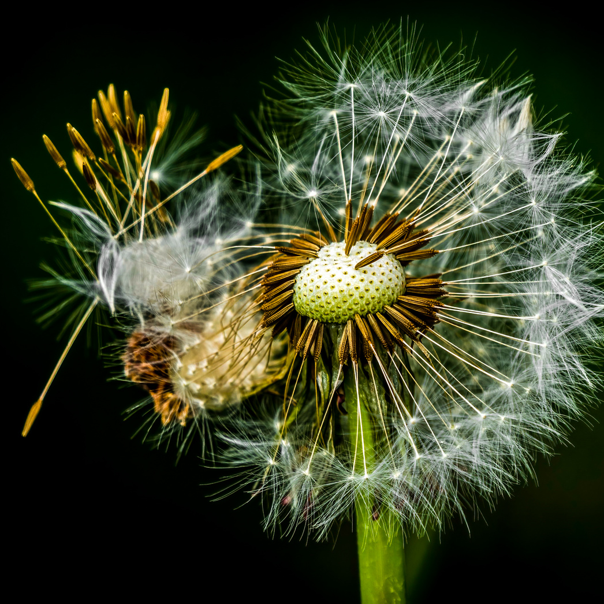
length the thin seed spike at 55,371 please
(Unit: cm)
1.3 cm.
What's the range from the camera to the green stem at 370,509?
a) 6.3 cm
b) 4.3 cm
a) 6.3 cm
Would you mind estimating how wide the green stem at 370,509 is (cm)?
0.3 cm.
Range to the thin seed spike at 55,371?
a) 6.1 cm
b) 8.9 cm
a) 6.1 cm
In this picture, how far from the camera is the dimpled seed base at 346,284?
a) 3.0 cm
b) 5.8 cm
b) 5.8 cm
